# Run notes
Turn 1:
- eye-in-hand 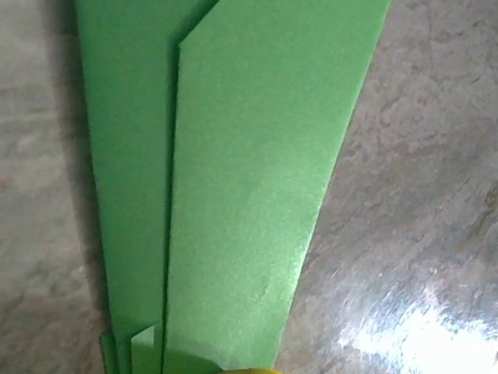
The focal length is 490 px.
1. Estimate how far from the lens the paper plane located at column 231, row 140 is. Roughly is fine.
Around 76 millimeters.
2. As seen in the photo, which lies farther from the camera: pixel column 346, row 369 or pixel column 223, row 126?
Pixel column 346, row 369.
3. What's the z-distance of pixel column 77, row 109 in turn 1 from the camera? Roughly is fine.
Around 62 millimeters.
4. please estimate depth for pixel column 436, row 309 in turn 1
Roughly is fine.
Around 165 millimeters.
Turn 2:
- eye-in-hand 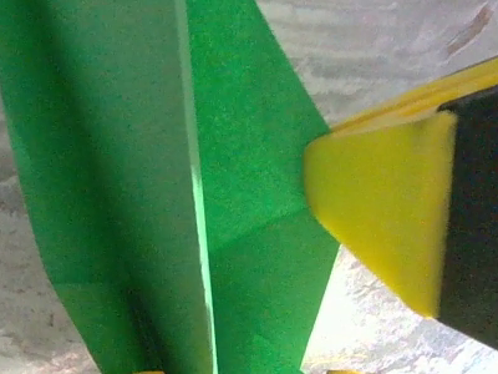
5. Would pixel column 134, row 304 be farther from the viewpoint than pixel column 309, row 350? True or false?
False.
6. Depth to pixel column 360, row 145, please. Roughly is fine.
Around 87 millimeters.
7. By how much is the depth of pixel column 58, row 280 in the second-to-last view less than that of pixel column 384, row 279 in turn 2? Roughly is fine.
24 millimeters.
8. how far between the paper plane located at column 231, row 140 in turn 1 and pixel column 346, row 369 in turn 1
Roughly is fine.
Around 78 millimeters.
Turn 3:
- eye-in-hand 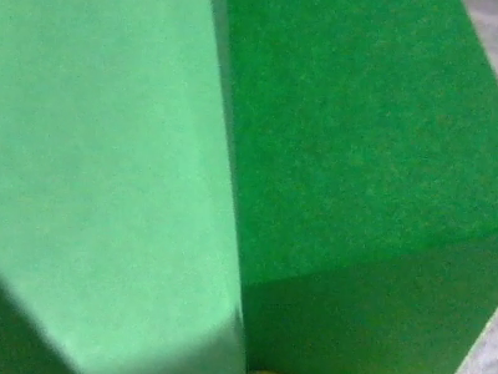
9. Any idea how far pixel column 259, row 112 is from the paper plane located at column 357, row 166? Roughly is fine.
Around 13 millimeters.
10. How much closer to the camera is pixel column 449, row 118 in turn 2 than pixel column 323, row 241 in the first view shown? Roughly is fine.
36 millimeters.
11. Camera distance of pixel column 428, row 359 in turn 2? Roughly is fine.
Around 178 millimeters.
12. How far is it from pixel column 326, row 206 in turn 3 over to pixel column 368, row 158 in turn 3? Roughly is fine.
Around 7 millimeters.
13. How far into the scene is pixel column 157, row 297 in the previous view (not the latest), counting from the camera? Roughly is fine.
Around 106 millimeters.
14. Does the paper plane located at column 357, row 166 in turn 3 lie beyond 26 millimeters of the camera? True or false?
True.
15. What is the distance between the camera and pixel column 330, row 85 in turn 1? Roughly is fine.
Around 90 millimeters.
